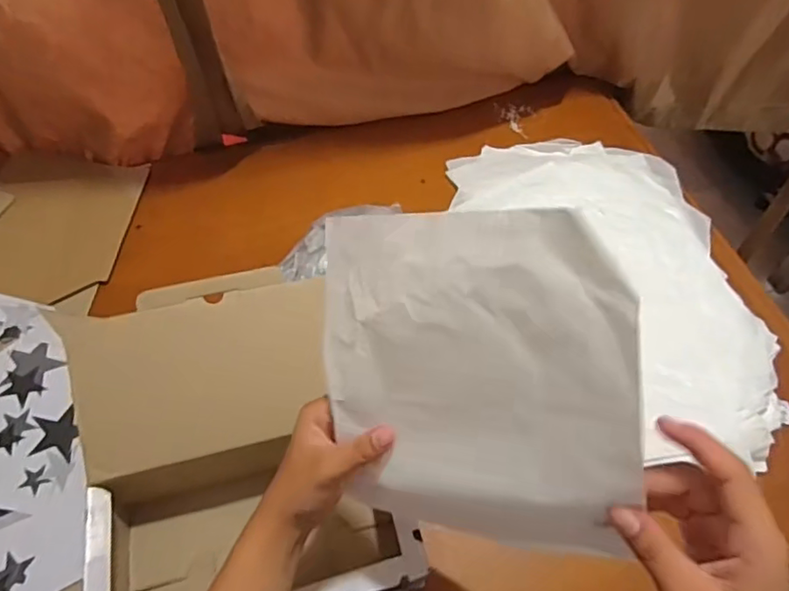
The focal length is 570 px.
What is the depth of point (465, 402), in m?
0.33
